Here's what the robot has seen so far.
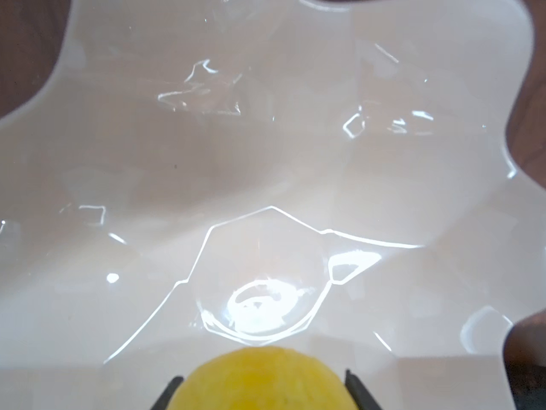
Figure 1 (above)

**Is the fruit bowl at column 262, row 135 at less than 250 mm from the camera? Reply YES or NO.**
YES

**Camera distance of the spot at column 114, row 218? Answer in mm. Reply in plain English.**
Close to 145 mm.

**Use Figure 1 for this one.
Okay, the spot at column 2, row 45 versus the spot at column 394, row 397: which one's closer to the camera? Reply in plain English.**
Pretty sure it's the spot at column 2, row 45.

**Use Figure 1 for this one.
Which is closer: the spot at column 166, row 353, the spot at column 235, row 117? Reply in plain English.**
Closer: the spot at column 235, row 117

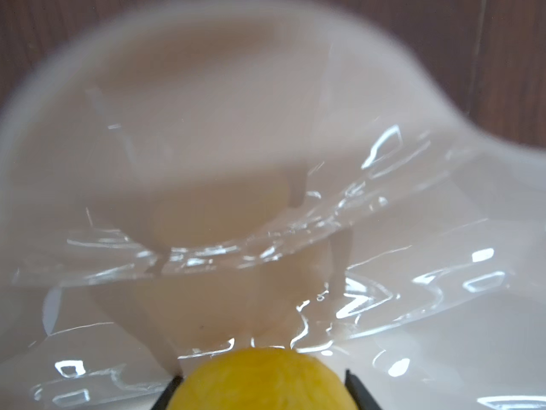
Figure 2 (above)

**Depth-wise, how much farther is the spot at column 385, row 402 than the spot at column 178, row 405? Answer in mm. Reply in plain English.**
Around 46 mm, I think.

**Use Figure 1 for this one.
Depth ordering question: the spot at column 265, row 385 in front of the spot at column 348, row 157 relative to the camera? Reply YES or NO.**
YES

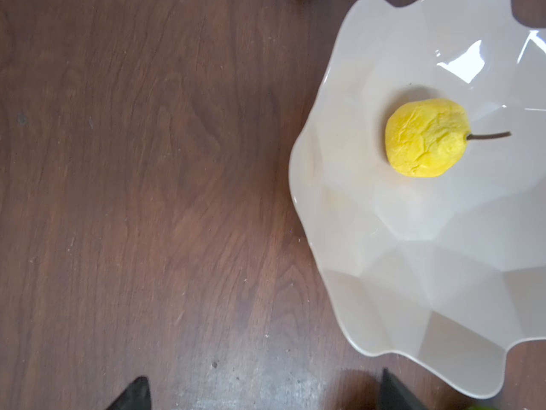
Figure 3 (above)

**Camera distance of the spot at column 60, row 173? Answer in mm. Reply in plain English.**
The camera is 198 mm from the spot at column 60, row 173.

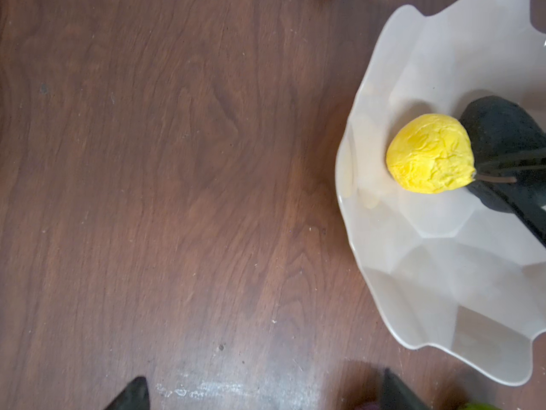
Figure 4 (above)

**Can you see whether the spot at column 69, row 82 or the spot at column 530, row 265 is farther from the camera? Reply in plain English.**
The more distant is the spot at column 530, row 265.

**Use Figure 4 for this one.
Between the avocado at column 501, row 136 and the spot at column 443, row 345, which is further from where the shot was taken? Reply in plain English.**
The more distant is the avocado at column 501, row 136.

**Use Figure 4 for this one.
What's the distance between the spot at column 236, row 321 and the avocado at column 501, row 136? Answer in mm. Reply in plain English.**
Straight line: 244 mm.

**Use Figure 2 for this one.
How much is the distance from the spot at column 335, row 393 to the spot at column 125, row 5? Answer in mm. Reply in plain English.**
About 113 mm apart.

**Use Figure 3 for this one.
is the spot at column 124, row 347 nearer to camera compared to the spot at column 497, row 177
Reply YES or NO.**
YES

